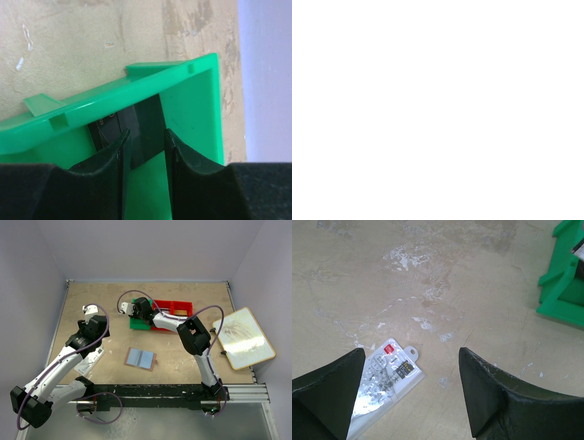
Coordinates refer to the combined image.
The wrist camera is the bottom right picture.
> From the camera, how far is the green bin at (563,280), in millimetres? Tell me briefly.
Close to 250 mm.
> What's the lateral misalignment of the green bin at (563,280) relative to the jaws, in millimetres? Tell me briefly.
Close to 188 mm right.
